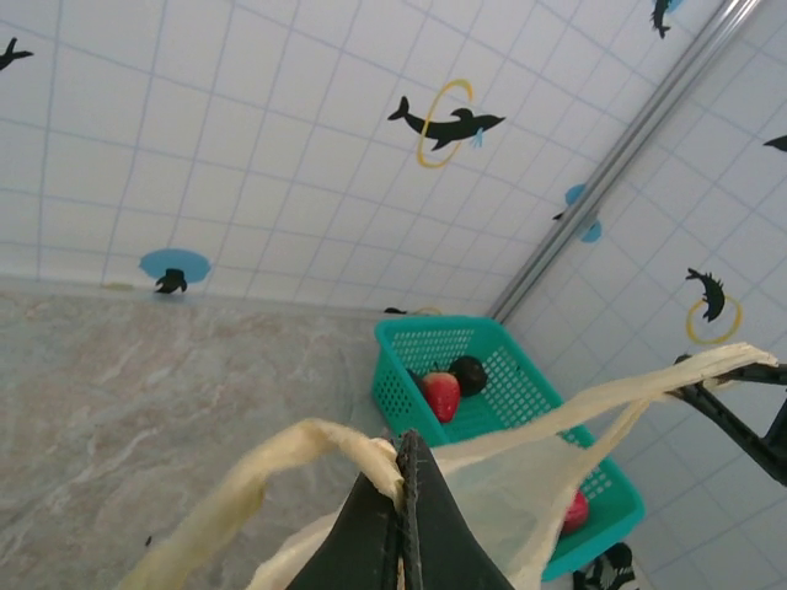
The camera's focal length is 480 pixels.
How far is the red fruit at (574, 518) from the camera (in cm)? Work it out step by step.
Real span ≈ 5.0 cm
Endpoints: (567, 533), (585, 498)
Span in the image = sqrt((585 - 567)^2 + (533 - 498)^2) = 39 px
Distance = focal length * real span / span in the image = 480 * 5.0 / 39 = 61.5 cm
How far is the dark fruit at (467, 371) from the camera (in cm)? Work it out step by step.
Real span ≈ 6.2 cm
Endpoints: (460, 357), (478, 393)
Span in the image = sqrt((478 - 460)^2 + (393 - 357)^2) = 40 px
Distance = focal length * real span / span in the image = 480 * 6.2 / 40 = 74.4 cm
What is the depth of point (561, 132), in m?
0.76
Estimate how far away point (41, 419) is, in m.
0.46
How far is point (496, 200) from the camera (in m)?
0.81
